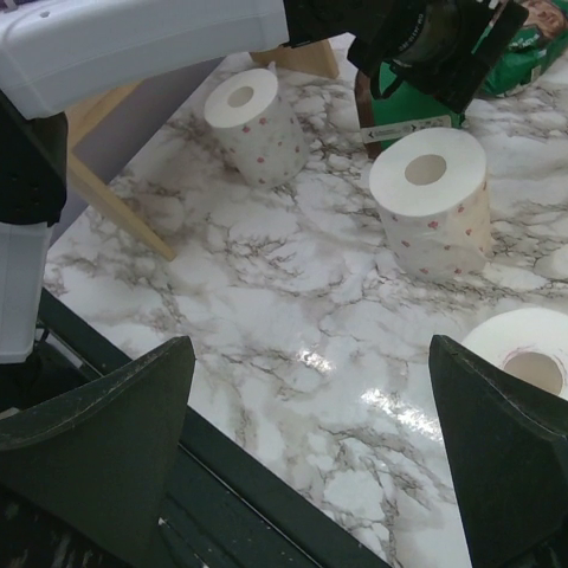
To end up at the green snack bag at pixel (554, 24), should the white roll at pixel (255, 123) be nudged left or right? right
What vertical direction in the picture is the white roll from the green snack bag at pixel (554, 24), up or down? down
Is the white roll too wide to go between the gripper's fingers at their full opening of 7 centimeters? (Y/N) Y
